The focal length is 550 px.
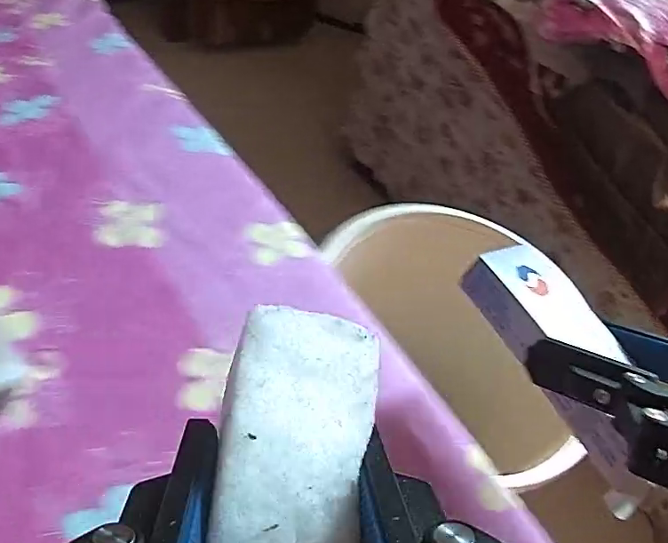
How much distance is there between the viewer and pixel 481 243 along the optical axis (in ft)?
1.668

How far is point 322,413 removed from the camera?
0.102 m

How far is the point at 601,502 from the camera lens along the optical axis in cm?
73.2

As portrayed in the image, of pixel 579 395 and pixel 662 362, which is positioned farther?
pixel 662 362

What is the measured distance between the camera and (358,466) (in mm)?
99

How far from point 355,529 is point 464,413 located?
560 mm

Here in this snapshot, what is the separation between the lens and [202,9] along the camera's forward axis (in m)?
1.250

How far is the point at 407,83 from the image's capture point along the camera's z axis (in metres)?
0.889

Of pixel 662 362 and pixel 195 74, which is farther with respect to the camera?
pixel 195 74

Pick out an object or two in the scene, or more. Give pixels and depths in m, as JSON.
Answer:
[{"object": "white foam block", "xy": [298, 451], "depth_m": 0.096}, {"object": "pink flowered bedspread", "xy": [27, 184], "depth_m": 0.283}]

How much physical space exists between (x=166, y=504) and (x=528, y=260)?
0.609ft

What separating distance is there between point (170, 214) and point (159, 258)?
0.111 ft

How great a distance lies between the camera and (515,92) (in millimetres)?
689

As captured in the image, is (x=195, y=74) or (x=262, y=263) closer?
(x=262, y=263)

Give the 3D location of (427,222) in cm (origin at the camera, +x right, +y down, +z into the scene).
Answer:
(8.6, -4.5, 49.4)

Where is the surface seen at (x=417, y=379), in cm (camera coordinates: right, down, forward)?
(4.2, 5.3, 26.5)

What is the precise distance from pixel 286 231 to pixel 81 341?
0.131m

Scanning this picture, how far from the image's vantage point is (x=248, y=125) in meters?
1.149
